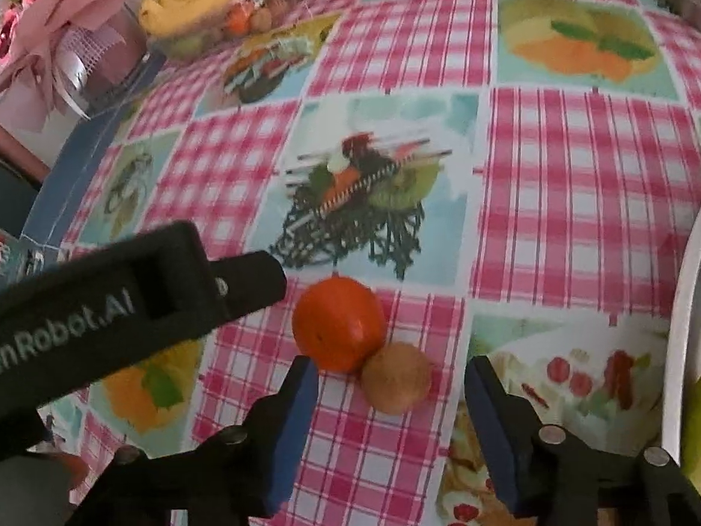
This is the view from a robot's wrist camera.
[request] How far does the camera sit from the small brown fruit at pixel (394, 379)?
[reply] 0.12 metres.
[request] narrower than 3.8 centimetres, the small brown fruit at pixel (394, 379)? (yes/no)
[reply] Yes.
